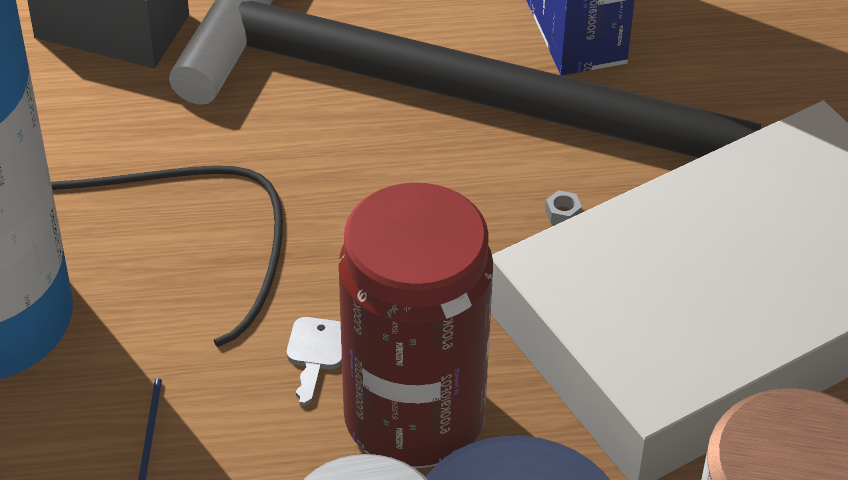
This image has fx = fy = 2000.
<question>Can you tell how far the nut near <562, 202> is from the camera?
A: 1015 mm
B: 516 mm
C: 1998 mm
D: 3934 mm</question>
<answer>A</answer>
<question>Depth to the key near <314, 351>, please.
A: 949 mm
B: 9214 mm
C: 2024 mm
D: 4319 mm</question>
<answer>A</answer>
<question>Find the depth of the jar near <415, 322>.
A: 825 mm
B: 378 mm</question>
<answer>A</answer>
